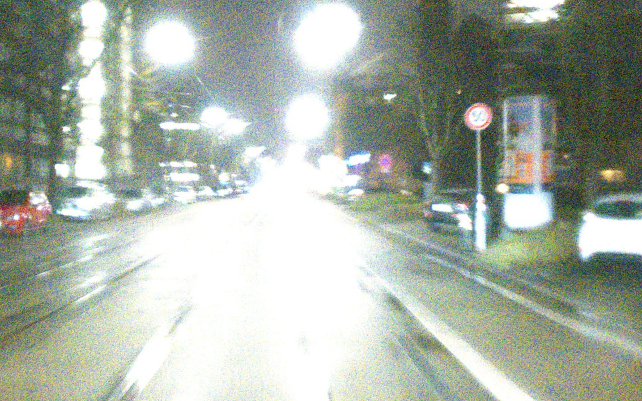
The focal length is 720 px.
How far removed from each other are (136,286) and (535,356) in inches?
242

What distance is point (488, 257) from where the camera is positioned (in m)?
15.2

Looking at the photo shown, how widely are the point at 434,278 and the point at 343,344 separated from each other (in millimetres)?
5363

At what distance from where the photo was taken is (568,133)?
16799 mm

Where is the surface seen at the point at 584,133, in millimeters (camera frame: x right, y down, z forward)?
(6433, -1553, 17834)

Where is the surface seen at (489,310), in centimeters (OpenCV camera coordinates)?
(217, 135, 943)

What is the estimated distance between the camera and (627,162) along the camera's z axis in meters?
24.6

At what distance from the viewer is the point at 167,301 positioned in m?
9.31

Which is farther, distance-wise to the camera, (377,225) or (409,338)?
(377,225)

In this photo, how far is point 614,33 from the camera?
1997 centimetres

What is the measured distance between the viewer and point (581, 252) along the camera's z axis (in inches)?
525

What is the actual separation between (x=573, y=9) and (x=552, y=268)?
21.5 feet

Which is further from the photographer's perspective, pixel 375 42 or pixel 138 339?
pixel 375 42

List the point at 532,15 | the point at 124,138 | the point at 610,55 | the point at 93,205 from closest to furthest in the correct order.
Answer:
the point at 610,55 < the point at 532,15 < the point at 93,205 < the point at 124,138

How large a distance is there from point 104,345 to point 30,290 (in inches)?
163

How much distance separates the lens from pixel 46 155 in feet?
91.2

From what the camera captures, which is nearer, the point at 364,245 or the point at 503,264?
the point at 503,264

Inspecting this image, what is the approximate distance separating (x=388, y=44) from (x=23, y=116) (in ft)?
59.6

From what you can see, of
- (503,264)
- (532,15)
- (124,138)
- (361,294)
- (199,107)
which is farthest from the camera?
(199,107)

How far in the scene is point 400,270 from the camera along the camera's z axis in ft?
44.3

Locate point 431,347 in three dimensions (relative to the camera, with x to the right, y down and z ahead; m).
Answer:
(1.07, 1.36, 7.05)

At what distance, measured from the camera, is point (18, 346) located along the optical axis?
22.1 ft

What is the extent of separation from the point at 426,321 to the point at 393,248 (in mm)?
10047
